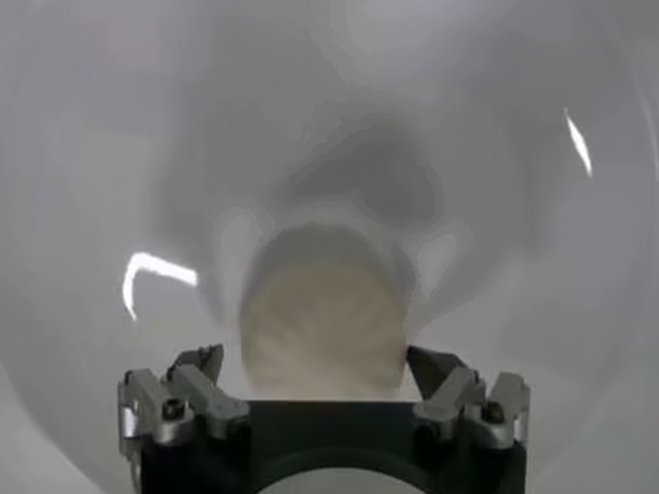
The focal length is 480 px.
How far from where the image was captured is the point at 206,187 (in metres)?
0.231

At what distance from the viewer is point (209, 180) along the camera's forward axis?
0.230 meters

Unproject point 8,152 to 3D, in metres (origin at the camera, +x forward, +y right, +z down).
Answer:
(0.203, -0.144, -0.042)

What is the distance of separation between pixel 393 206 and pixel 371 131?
0.038m

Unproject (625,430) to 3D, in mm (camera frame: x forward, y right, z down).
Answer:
(276, 162, 100)

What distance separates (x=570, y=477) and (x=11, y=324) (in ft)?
0.992

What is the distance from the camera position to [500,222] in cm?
24.8

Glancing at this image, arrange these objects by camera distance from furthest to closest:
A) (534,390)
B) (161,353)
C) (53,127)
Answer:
(534,390) → (161,353) → (53,127)

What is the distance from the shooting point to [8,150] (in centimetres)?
20.3

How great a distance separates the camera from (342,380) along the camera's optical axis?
24.1 cm

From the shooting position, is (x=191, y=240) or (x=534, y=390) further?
(x=534, y=390)

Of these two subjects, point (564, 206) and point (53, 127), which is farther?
point (564, 206)

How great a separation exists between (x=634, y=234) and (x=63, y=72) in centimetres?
27.9

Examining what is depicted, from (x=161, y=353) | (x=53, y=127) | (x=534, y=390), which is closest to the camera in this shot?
(x=53, y=127)

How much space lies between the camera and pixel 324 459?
0.134m

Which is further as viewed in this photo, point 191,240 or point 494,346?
point 494,346

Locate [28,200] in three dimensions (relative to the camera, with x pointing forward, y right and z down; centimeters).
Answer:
(21.1, -13.9, -2.1)

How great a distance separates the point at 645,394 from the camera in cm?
27.4

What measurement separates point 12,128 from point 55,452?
0.551ft

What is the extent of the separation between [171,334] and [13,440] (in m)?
0.105

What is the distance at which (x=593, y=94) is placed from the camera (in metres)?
0.232

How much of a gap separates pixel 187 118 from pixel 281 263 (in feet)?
0.275

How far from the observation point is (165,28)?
0.691ft
